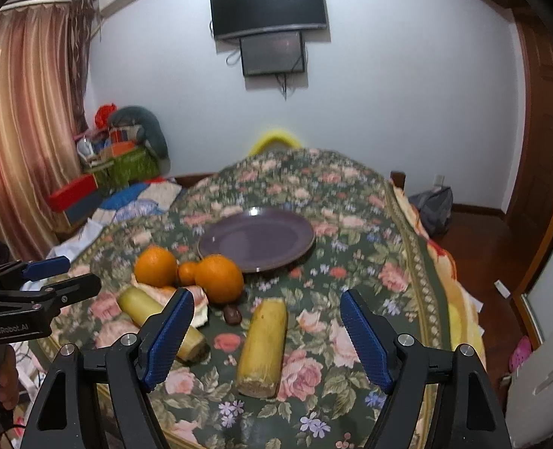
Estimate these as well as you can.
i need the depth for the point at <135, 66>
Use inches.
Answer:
Approx. 51 in
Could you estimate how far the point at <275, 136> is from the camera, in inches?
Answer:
Approx. 60 in
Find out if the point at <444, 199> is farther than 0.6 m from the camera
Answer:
Yes
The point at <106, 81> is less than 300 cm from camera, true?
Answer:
Yes
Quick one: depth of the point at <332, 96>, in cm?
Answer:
Approx. 133 cm
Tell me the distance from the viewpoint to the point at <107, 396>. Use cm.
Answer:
Approx. 14 cm
